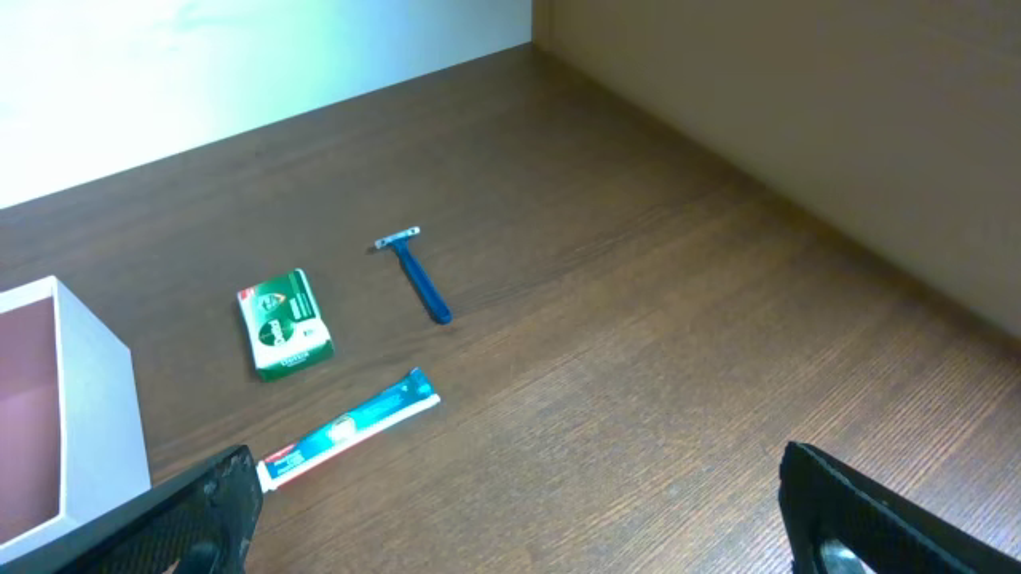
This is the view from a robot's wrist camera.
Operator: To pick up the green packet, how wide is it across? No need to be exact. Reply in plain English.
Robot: About 2 inches.
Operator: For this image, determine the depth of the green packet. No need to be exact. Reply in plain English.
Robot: Close to 16 inches.
